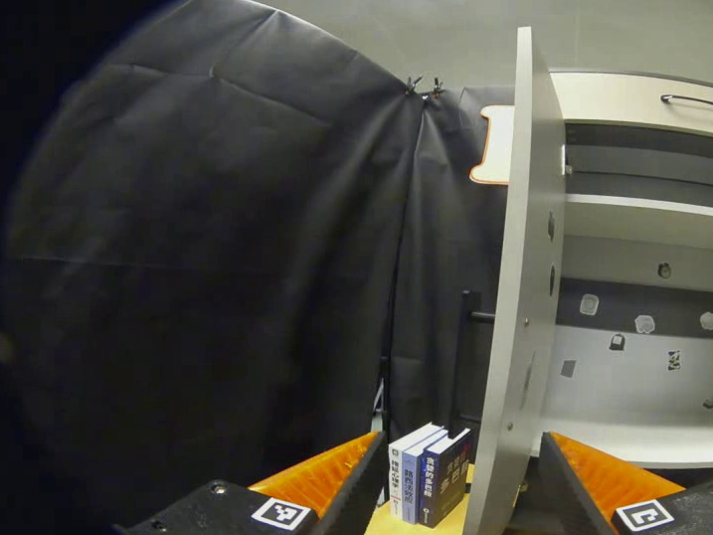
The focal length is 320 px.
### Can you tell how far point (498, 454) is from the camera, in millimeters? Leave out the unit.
179

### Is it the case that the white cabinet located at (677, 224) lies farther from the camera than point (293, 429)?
no

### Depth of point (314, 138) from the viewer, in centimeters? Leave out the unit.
63.4

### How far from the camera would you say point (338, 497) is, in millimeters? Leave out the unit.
80

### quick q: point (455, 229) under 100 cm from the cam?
yes

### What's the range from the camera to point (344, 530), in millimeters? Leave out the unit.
68

